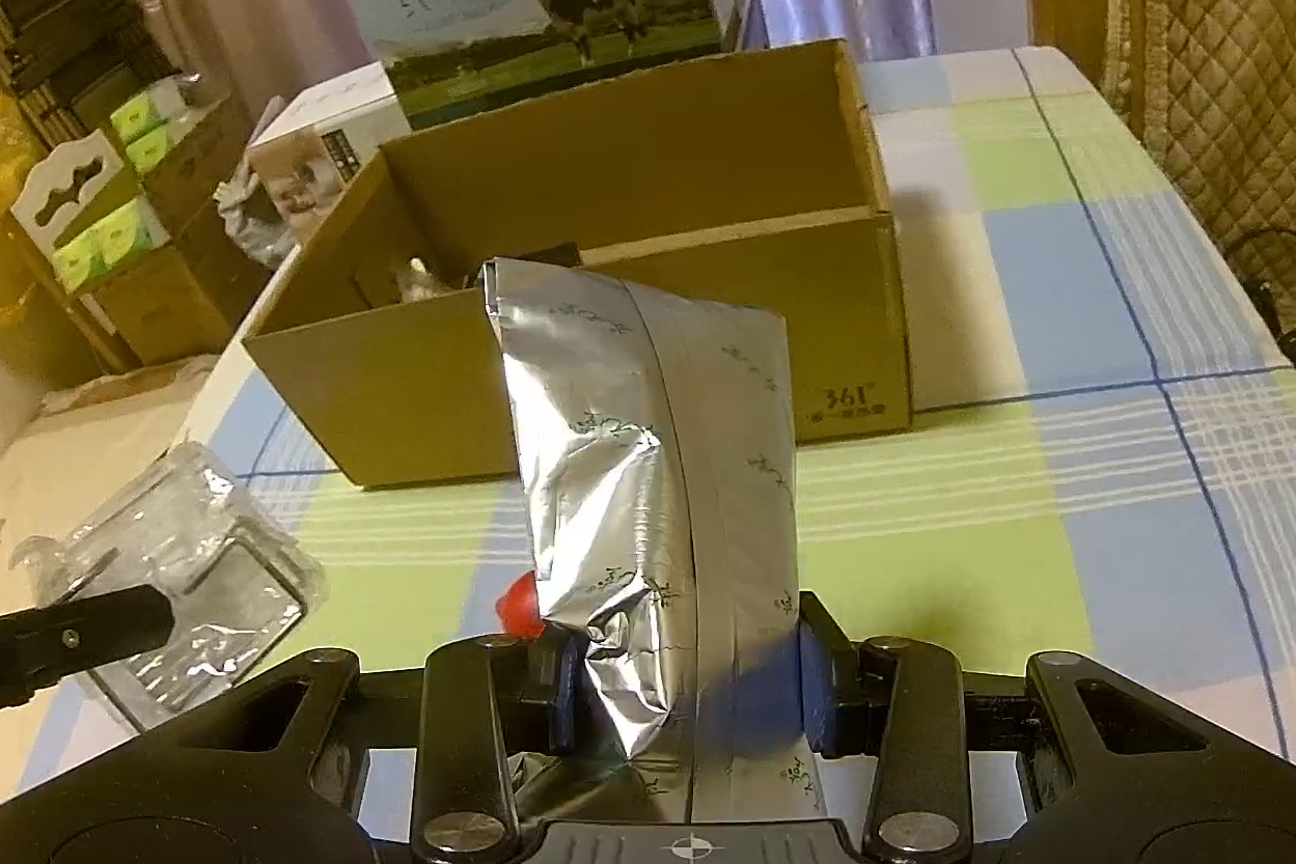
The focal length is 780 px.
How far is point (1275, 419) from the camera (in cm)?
31.9
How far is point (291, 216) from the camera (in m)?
0.669
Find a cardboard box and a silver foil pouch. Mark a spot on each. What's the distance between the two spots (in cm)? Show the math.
Cardboard box: at (729, 179), depth ≈ 51.2 cm
Silver foil pouch: at (654, 432), depth ≈ 12.5 cm
Gap in the image plane ≈ 17.1 cm
Depth gap = 51.2 - 12.5 = 38.7 cm
Straight-line distance = √(gap in the image plane² + depth gap²) = √(17.1² + 38.7²) = 42.3 cm
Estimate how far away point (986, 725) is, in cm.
8.4
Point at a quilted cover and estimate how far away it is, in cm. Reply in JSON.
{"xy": [1289, 25], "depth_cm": 50.5}
